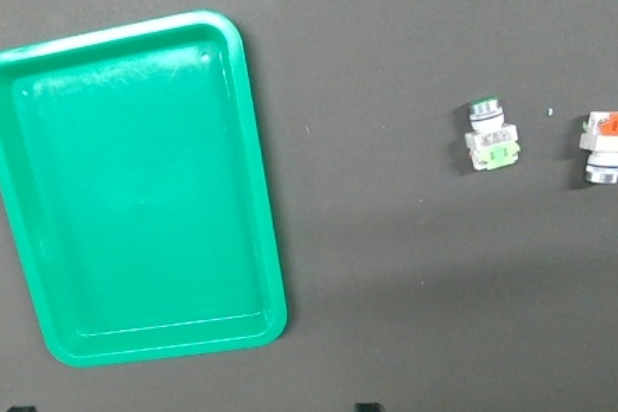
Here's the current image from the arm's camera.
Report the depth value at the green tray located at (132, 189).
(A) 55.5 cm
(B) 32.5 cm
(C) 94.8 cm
(A) 55.5 cm
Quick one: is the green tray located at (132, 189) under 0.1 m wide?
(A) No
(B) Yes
(A) No
